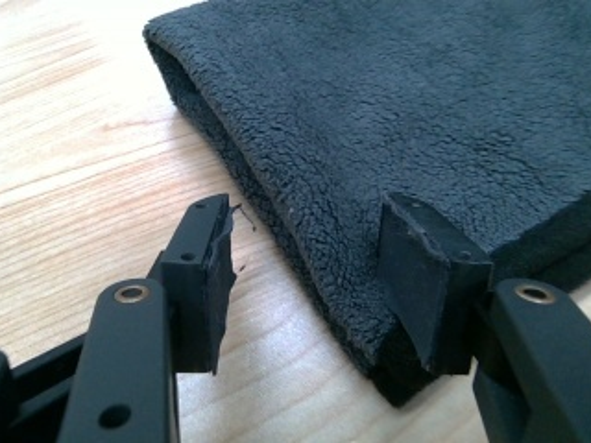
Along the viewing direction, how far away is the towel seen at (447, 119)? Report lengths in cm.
13.1
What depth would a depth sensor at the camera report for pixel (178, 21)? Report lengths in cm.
13.7
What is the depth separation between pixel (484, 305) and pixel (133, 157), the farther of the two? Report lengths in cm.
6.8
